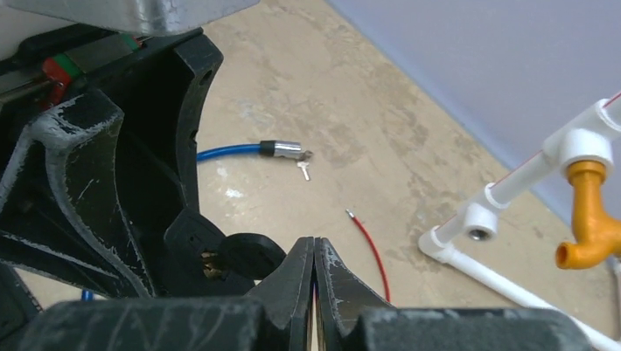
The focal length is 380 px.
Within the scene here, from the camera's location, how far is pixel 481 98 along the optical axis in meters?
0.726

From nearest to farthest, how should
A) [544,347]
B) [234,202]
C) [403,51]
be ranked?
[544,347], [234,202], [403,51]

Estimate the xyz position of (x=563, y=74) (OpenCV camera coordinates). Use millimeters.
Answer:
(414, -165, 609)

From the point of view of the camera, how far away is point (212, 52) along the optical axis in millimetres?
142

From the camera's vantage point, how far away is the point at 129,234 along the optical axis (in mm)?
143

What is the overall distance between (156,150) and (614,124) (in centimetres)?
34.4

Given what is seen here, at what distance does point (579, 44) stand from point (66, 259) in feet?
2.314

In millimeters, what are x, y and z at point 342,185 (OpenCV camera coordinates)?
(50, 16, 591)

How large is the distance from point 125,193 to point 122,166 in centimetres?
1.1

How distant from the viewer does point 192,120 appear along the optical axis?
0.515 feet

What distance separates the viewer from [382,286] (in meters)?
0.524

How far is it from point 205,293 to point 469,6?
0.691 metres

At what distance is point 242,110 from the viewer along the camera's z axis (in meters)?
0.609

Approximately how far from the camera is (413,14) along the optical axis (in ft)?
2.420

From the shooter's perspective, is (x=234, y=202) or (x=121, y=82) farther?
(x=234, y=202)

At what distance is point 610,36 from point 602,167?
37.4 cm

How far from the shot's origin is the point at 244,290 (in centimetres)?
16.5

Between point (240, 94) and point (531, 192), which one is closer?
point (240, 94)

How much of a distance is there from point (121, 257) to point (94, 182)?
38 mm

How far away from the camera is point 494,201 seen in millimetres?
426

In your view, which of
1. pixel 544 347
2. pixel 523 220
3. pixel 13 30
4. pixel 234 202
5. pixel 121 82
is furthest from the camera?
pixel 523 220

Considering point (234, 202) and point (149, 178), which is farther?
point (234, 202)

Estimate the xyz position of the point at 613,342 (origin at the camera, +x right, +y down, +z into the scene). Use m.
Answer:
(0.460, 0.254, 0.556)
